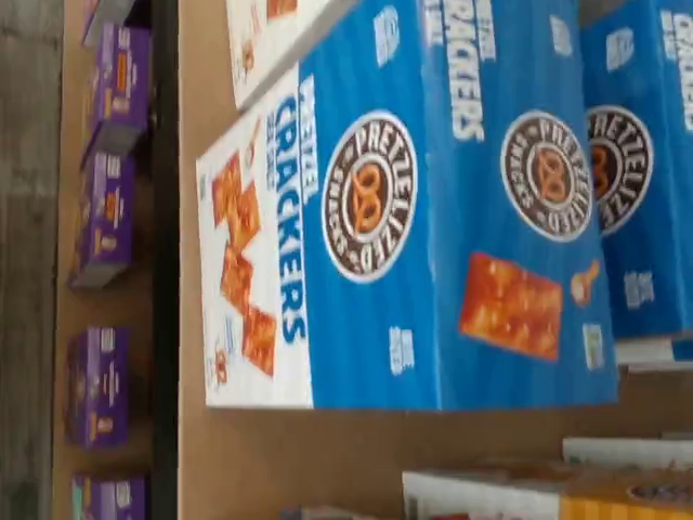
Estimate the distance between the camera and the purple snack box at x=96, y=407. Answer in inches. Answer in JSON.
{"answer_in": 29.4}
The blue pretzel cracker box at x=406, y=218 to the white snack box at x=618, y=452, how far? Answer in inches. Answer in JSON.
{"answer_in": 12.7}
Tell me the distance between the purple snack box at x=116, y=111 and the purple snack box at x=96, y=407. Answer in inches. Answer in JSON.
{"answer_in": 14.4}
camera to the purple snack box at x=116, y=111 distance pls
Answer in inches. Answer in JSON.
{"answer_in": 32.5}
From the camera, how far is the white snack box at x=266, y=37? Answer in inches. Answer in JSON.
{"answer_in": 13.8}
